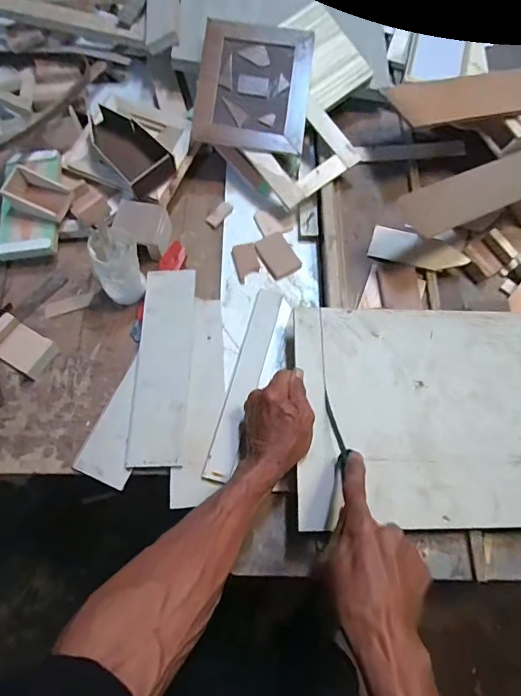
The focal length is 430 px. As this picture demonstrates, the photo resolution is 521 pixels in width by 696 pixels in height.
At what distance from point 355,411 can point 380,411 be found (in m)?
0.029

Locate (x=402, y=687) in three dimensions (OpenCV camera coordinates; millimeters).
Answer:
(94, 224, 287)

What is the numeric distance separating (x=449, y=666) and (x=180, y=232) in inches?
47.31

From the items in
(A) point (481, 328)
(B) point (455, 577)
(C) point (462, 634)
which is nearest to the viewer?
(B) point (455, 577)

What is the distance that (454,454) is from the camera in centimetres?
49.3

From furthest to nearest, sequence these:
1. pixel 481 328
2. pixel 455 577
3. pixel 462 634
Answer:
pixel 462 634 → pixel 481 328 → pixel 455 577

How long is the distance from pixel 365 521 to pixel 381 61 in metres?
0.709

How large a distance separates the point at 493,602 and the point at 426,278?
0.995 meters

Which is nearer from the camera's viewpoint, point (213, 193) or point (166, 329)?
point (166, 329)

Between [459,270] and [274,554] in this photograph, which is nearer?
[274,554]

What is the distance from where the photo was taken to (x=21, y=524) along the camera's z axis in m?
1.189

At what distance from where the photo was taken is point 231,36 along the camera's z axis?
633 millimetres

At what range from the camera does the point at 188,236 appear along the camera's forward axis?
63.9cm

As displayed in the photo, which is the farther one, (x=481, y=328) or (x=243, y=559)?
(x=481, y=328)

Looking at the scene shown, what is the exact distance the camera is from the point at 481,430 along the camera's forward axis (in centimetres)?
50.1

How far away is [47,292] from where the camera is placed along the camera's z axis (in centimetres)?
60.2

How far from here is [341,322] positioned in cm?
54.1

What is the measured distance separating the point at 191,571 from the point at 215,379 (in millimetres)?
253

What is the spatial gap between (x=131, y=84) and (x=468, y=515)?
2.639 ft

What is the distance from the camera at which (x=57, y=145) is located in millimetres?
663

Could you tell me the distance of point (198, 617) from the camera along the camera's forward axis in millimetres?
319

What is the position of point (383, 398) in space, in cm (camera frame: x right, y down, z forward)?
(14.4, 5.9, 50.8)

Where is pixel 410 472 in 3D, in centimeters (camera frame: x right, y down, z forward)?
(16.6, 13.8, 47.8)
